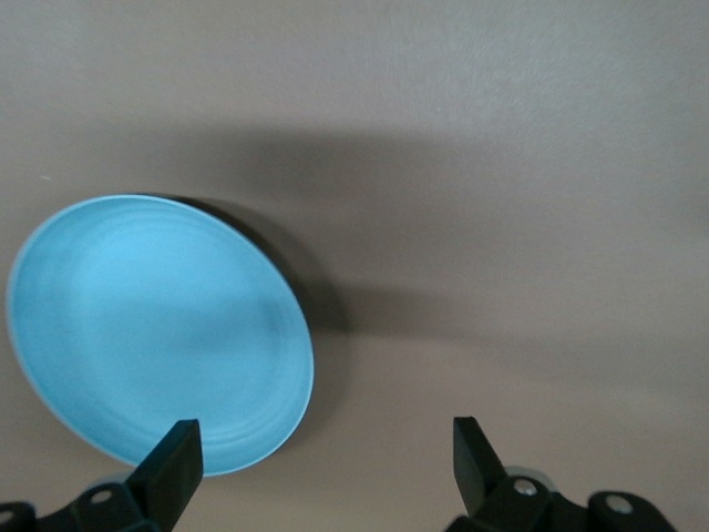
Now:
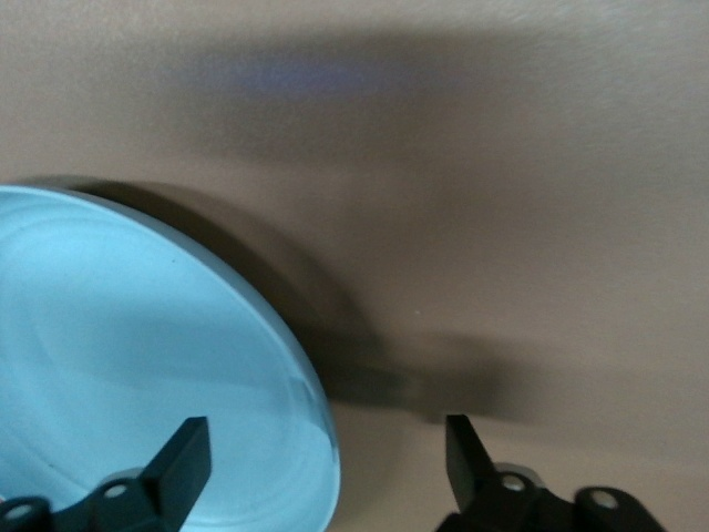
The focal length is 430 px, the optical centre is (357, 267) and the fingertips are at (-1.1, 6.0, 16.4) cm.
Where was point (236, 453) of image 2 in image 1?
[236, 389]
